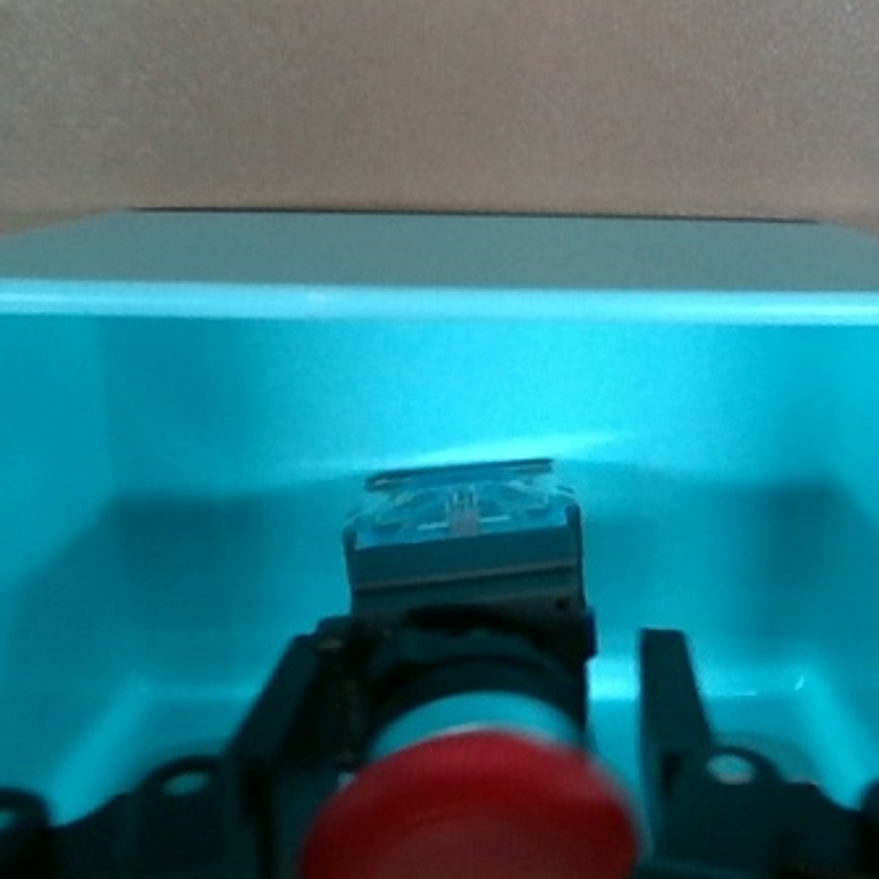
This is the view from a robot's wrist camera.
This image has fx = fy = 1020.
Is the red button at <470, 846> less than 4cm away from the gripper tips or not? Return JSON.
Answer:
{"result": false}
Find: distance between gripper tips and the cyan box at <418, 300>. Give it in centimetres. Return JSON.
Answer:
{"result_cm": 9}
